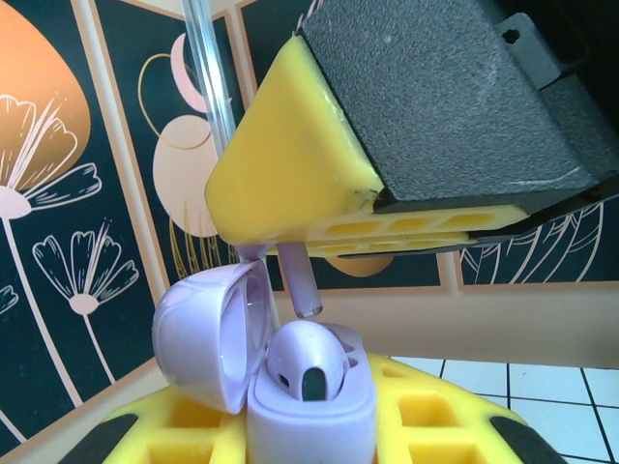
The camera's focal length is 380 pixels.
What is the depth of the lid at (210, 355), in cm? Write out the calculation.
True span ≈ 2.7 cm
Endpoints: (209, 406), (212, 267)
Apparent span = √((212 − 209)² + (406 − 267)²) = 139 px
Depth = focal length × true span / apparent span = 380 × 2.7 / 139 = 7.4 cm
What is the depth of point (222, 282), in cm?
7.6
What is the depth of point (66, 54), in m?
0.569
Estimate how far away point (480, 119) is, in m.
0.062
